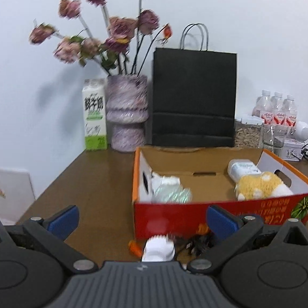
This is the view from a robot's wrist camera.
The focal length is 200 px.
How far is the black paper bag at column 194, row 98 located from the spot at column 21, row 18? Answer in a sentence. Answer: The distance is about 0.803m.
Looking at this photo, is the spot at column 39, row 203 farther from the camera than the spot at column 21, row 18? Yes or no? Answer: No.
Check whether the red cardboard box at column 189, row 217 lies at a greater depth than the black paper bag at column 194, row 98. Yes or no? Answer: No.
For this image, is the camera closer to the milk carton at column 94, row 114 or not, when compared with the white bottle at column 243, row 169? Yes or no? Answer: No.
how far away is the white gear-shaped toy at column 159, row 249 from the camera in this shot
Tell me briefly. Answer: Depth: 0.235m.
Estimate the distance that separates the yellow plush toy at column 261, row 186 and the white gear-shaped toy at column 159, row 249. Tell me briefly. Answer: About 0.224m apart.
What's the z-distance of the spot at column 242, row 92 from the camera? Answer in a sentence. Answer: I'd say 0.656m.
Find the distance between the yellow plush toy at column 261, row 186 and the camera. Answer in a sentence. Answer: The yellow plush toy at column 261, row 186 sits about 0.331m away.
